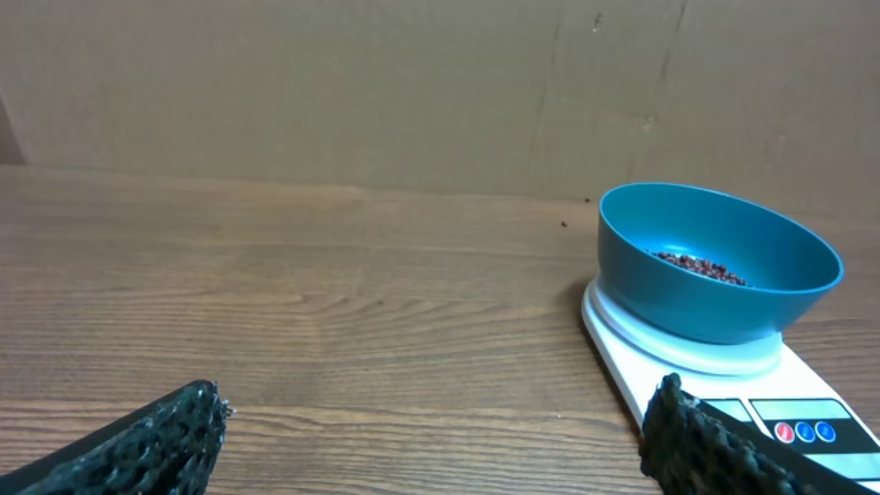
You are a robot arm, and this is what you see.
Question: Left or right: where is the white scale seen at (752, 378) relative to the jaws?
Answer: Right, as far as I can tell.

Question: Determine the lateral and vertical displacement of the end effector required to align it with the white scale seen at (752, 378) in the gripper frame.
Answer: Move the gripper 0.224 metres to the right and 0.151 metres down.

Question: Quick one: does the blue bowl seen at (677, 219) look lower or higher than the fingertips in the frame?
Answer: In the frame, the blue bowl seen at (677, 219) appears higher than the fingertips.

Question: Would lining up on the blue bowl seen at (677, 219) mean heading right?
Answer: Yes

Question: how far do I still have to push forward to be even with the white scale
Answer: Something like 0.174 metres.

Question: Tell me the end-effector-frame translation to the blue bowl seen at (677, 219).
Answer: Measured from the fingertips in the gripper's frame, the blue bowl seen at (677, 219) lies 0.222 metres to the right, 0.087 metres down and 0.318 metres forward.

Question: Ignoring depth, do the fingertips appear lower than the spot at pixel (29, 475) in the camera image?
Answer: No.

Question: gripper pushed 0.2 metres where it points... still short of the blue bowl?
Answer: Yes

